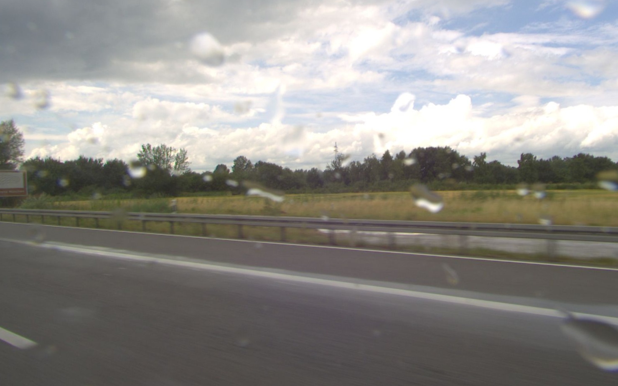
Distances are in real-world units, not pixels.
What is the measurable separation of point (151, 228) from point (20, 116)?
3765 cm

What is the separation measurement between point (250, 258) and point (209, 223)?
26.0 feet

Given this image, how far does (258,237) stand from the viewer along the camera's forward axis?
1428cm

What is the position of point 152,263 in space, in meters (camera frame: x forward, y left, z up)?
(8.96, 3.28, -1.43)

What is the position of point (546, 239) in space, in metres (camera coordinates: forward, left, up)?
(8.82, -5.33, -1.00)

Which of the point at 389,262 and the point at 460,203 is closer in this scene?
the point at 389,262

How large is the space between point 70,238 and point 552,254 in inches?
570

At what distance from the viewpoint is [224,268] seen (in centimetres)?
813

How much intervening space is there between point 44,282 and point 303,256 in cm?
487

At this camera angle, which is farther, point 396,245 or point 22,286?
point 396,245

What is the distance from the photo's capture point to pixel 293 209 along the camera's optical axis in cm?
3171

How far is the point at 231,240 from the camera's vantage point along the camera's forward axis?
13.1m

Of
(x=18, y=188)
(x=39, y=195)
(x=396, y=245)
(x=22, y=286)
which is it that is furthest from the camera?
(x=18, y=188)

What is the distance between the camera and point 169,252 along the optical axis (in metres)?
10.6

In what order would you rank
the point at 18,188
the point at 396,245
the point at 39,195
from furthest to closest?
the point at 18,188, the point at 39,195, the point at 396,245

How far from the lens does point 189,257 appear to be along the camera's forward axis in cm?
950

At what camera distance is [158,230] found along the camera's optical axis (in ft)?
56.6

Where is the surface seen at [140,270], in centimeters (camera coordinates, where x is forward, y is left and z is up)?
(828, 326, -144)

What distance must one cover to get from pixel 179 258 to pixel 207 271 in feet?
6.42

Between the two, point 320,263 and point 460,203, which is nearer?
point 320,263

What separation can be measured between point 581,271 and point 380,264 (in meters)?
3.77

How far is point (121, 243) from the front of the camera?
506 inches

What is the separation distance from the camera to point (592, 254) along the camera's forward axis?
359 inches
